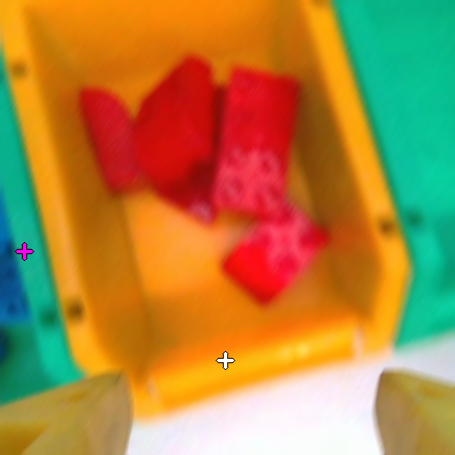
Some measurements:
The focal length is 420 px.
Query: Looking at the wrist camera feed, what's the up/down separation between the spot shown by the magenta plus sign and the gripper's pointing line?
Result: 0.6 cm up in the wrist view.
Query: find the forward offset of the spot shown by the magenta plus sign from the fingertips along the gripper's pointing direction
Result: Roughly 5.7 cm ahead of the tips.
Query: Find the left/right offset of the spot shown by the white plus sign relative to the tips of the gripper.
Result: 1.0 cm to the left or so.
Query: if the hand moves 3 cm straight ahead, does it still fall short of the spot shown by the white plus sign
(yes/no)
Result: yes
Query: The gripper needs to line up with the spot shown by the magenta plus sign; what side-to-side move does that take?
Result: Best guess: 7.8 cm to the left.
